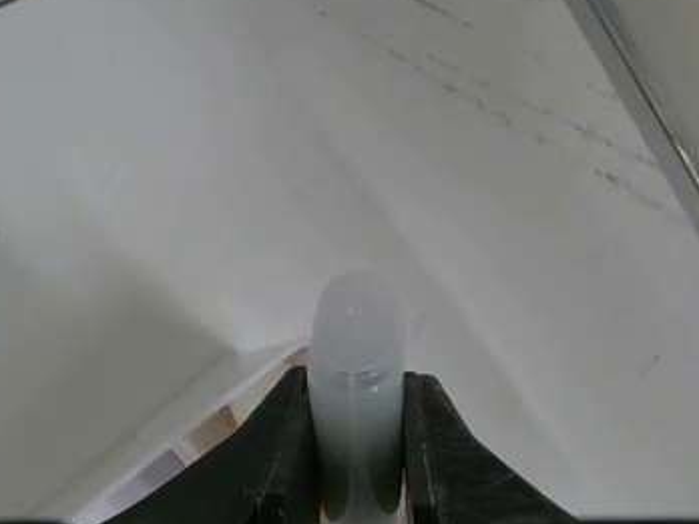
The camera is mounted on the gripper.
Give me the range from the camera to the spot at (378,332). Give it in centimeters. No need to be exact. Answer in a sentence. The distance from the camera to the spot at (378,332) is 13 centimeters.
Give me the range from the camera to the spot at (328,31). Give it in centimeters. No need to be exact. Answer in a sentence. The distance from the camera to the spot at (328,31) is 37 centimeters.
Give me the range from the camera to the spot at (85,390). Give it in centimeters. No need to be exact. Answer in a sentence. The distance from the camera to the spot at (85,390) is 32 centimeters.
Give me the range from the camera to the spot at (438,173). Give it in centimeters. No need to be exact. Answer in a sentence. The distance from the camera to the spot at (438,173) is 37 centimeters.
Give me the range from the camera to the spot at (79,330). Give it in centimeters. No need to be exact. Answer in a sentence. The distance from the camera to the spot at (79,330) is 32 centimeters.
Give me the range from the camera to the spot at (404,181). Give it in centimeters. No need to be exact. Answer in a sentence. The distance from the camera to the spot at (404,181) is 37 centimeters.
